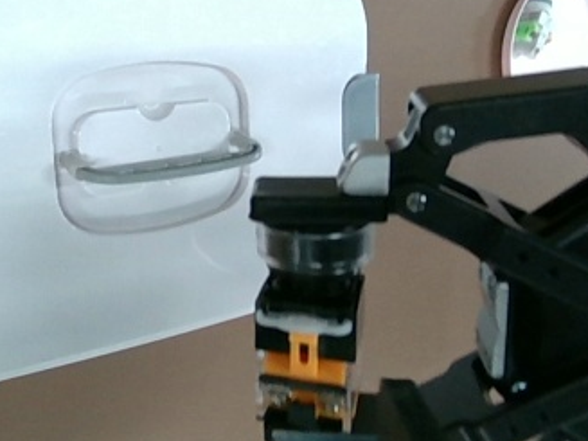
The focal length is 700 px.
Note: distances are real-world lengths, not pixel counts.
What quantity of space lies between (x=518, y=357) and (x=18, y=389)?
0.451 metres

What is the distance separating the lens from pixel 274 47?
42.9 centimetres

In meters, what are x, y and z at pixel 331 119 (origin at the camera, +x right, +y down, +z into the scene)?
(0.024, -0.068, 0.468)

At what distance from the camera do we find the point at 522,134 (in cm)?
17.6

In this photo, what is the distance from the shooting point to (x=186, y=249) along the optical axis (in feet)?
1.391

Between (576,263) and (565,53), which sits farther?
(565,53)

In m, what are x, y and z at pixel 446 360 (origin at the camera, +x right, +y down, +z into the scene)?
(0.172, 0.159, 0.841)

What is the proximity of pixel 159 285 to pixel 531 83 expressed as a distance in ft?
0.946

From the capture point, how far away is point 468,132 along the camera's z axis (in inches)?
6.84

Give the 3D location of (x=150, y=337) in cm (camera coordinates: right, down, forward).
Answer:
(-8.8, 7.0, 42.4)

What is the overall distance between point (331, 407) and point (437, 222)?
6.3cm

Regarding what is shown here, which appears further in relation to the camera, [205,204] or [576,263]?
[205,204]

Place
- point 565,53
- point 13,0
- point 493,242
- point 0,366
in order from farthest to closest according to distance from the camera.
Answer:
point 565,53
point 0,366
point 13,0
point 493,242

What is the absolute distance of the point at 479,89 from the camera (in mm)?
176

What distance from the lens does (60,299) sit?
1.254ft

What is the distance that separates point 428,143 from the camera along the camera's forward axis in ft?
0.570

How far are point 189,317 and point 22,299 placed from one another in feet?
0.352

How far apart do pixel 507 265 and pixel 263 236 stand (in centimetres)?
6.2

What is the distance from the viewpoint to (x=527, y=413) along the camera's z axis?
0.636ft

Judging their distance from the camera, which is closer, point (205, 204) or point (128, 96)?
point (128, 96)

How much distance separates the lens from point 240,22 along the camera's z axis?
0.411 m

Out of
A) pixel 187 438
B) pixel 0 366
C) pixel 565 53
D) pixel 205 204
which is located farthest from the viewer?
pixel 565 53

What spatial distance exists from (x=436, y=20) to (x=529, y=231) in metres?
0.578
